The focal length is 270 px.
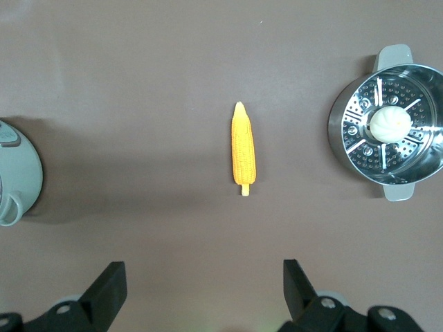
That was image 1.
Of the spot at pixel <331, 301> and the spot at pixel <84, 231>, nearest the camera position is the spot at pixel <331, 301>.
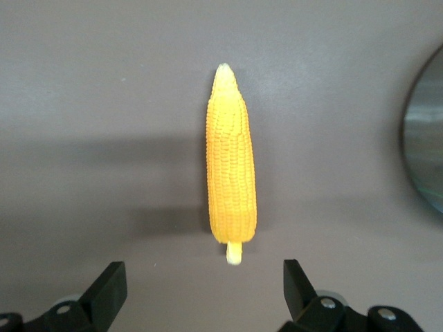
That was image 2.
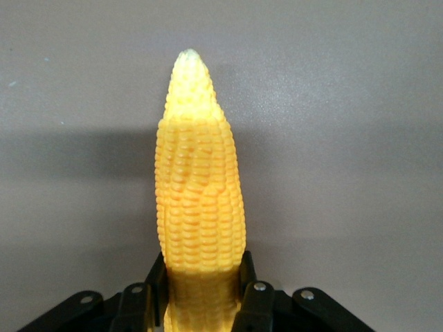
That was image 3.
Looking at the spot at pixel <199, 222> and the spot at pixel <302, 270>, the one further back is the spot at pixel <302, 270>.
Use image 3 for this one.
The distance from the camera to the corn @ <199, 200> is 12 cm.
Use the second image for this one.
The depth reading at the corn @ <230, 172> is 26 cm.
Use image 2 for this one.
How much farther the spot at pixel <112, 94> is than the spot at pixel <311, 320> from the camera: 19 cm.
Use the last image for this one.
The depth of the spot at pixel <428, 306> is 18 cm.
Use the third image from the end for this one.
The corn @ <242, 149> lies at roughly 58 cm from the camera.
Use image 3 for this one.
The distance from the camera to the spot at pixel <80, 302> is 10 cm.
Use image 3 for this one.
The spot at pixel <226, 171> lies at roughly 13 cm from the camera.
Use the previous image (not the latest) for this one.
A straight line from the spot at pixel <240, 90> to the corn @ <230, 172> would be 9 cm long.
